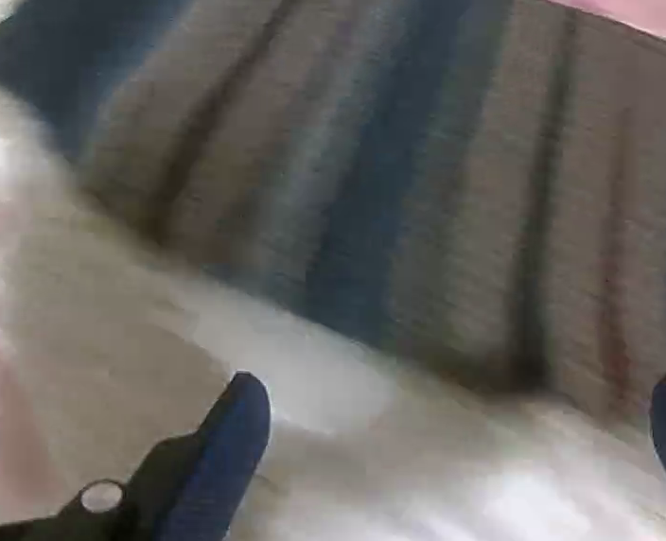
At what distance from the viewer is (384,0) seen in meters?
0.207

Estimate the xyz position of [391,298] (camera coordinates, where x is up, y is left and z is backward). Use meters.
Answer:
(-0.008, -0.017, -0.171)

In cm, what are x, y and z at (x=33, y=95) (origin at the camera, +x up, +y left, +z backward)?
(6.5, 12.3, -20.4)

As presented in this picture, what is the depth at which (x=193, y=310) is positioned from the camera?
175 mm

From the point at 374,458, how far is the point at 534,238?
82 millimetres

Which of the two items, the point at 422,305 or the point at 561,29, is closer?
the point at 422,305

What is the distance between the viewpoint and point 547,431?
15.9cm

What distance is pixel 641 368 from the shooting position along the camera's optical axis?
6.20 inches

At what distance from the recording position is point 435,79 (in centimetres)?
19.4

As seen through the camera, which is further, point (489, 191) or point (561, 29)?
point (561, 29)

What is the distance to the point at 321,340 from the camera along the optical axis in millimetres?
170

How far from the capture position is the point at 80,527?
0.069 metres

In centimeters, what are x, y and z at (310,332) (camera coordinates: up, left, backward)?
(-1.8, 0.7, -17.1)

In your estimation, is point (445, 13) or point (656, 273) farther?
point (445, 13)

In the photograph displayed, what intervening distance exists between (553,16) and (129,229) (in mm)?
176

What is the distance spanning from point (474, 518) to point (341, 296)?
7.5 cm

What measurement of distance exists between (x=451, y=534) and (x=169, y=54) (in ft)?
0.618

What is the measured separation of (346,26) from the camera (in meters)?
0.203

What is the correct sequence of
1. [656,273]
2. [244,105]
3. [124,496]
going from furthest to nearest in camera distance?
[244,105] > [656,273] > [124,496]

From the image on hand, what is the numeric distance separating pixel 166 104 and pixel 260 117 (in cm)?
3.7

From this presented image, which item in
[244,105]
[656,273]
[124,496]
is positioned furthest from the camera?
[244,105]

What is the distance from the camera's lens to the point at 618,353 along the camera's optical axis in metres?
0.159

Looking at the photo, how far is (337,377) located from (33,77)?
0.556ft
